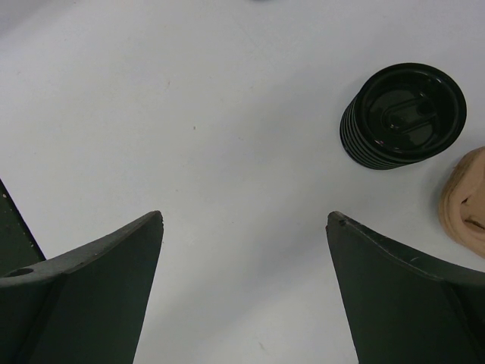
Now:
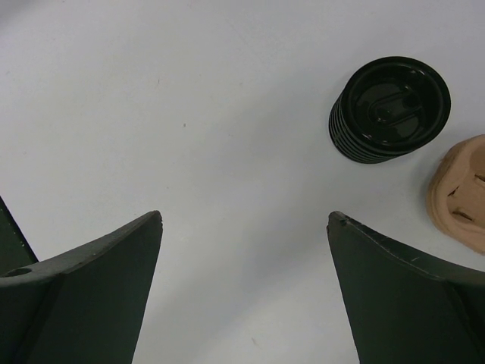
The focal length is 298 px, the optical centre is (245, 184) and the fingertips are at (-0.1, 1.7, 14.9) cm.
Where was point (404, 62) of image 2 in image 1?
[420, 69]
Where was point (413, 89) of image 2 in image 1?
[428, 96]
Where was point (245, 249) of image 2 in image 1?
[249, 251]
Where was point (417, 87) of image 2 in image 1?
[432, 94]
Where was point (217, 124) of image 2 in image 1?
[225, 127]
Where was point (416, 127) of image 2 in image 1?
[430, 135]
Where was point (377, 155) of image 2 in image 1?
[389, 162]
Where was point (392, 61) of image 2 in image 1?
[408, 68]
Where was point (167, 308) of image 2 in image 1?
[171, 310]
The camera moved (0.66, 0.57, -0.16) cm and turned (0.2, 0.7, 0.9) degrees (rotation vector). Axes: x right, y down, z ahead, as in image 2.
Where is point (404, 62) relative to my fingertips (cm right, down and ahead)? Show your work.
Same point in image 1: (420, 69)
Lens distortion: small
Without the rotation = (420, 69) rotated by (-0.2, -0.7, -0.9) degrees = (413, 68)
Shift in x = 413 - 404 = 9 px, too small to triangulate
Depth ≈ 26.5 cm
Right of the camera ≈ 14.3 cm
Down from the camera ≈ -11.0 cm
Offset = (right, down, depth) - fingertips = (14.3, -11.0, 26.5) - (-0.1, 1.7, 14.9) = (14.4, -12.7, 11.6) cm
Would closing now pinch that exact spot? no
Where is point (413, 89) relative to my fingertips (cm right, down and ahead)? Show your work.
Same point in image 1: (428, 96)
Lens distortion: small
Without the rotation = (428, 96) rotated by (-0.2, -0.7, -0.9) degrees = (421, 95)
Shift in x = 421 - 413 = 8 px, too small to triangulate
Depth ≈ 27.3 cm
Right of the camera ≈ 15.6 cm
Down from the camera ≈ -8.8 cm
Offset = (right, down, depth) - fingertips = (15.6, -8.8, 27.3) - (-0.1, 1.7, 14.9) = (15.7, -10.5, 12.4) cm
Would closing now pinch that exact spot? no
